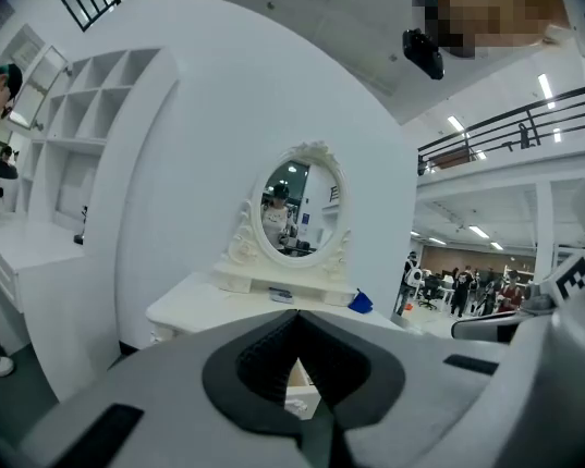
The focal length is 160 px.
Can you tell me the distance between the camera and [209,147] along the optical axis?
777 millimetres

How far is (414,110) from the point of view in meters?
3.443

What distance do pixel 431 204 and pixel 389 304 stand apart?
3467 millimetres

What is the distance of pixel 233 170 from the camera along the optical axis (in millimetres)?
811

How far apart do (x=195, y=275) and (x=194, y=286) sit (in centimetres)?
12.9

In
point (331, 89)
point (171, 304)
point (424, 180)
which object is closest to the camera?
point (171, 304)

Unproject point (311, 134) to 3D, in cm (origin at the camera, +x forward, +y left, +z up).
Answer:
(88.2, -10.7, 59.1)

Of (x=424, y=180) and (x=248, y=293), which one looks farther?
(x=424, y=180)

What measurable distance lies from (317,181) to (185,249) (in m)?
0.809

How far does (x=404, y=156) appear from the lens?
1094 millimetres

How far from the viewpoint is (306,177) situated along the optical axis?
2.944ft

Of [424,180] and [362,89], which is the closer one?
[362,89]

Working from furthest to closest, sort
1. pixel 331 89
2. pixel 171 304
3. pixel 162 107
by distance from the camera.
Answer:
pixel 331 89, pixel 162 107, pixel 171 304

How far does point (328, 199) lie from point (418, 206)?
3.782m

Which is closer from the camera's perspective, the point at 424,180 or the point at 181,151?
the point at 181,151

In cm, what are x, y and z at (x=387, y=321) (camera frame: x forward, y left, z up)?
(68.7, -46.2, -43.4)

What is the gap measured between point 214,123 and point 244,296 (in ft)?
3.032

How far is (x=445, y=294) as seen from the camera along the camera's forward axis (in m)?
3.984

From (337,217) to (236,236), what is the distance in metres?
0.571

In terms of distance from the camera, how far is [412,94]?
3.282 metres

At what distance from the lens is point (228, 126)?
0.789 metres

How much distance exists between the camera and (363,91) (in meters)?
0.979

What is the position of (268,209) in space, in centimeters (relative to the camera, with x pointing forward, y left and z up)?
(85.9, 12.7, 12.9)
